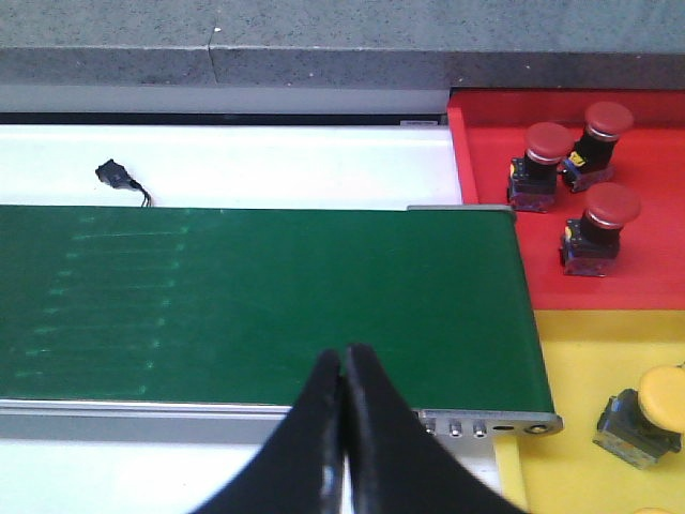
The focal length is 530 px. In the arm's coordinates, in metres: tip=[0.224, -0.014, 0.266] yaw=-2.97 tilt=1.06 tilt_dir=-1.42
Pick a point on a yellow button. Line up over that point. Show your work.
Yellow button: at (661, 384)
Spot straight below the gripper: below the picture
Error right in the picture ≈ 0.176 m
Error up in the picture ≈ 0.079 m
Picture right, in the arm's axes = (cos(yaw), sin(yaw)) = (cos(-2.97), sin(-2.97)) = (-0.985, -0.171)
Picture up, in the arm's axes = (-sin(yaw), cos(yaw)) = (0.171, -0.985)
Move = error right × picture right + error up × picture up = 0.176 × (-0.985, -0.171) + 0.079 × (0.171, -0.985) = (-0.160, -0.108) m
Goal = tip + move = (0.224, -0.014) + (-0.160, -0.108) = (0.064, -0.122) m
Length of the move = √((-0.160)² + (-0.108)²) = 0.193 m
Lined up before moving (within 0.02 m)? 0.193 ≥ 0.02, so no
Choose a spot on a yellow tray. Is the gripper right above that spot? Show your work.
Yellow tray: at (597, 352)
Spot straight below the gripper: below the picture
Error right in the picture ≈ 0.187 m
Error up in the picture ≈ 0.139 m
Picture right, in the arm's axes = (cos(yaw), sin(yaw)) = (cos(-2.97), sin(-2.97)) = (-0.985, -0.171)
Picture up, in the arm's axes = (-sin(yaw), cos(yaw)) = (0.171, -0.985)
Move = error right × picture right + error up × picture up = 0.187 × (-0.985, -0.171) + 0.139 × (0.171, -0.985) = (-0.160, -0.169) m
Goal = tip + move = (0.224, -0.014) + (-0.160, -0.169) = (0.064, -0.183) m
Length of the move = √((-0.160)² + (-0.169)²) = 0.233 m
Lined up (within 0.02 m)? 0.233 ≥ 0.02, so no
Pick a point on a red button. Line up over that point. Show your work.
Red button: at (610, 118)
Spot straight below the gripper: below the picture
Error right in the picture ≈ 0.221 m
Error up in the picture ≈ 0.307 m
Picture right, in the arm's axes = (cos(yaw), sin(yaw)) = (cos(-2.97), sin(-2.97)) = (-0.985, -0.171)
Picture up, in the arm's axes = (-sin(yaw), cos(yaw)) = (0.171, -0.985)
Move = error right × picture right + error up × picture up = 0.221 × (-0.985, -0.171) + 0.307 × (0.171, -0.985) = (-0.165, -0.340) m
Goal = tip + move = (0.224, -0.014) + (-0.165, -0.340) = (0.059, -0.354) m
Length of the move = √((-0.165)² + (-0.340)²) = 0.378 m
Lined up before moving (within 0.02 m)? 0.378 ≥ 0.02, so no
